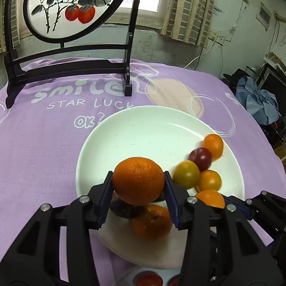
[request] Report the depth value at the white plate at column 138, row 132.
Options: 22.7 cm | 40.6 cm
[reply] 22.7 cm
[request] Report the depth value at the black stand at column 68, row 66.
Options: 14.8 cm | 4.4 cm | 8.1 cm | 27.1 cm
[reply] 27.1 cm
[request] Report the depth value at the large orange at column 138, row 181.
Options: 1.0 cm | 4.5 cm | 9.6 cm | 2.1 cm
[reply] 9.6 cm
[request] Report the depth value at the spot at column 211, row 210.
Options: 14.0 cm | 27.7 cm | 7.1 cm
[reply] 7.1 cm
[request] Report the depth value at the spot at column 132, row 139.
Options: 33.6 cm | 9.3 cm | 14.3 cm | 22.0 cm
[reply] 22.0 cm
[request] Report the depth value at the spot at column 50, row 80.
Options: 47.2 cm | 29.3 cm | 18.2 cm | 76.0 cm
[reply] 29.3 cm
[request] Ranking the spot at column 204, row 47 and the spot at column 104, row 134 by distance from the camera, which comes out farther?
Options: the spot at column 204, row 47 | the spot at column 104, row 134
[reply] the spot at column 204, row 47
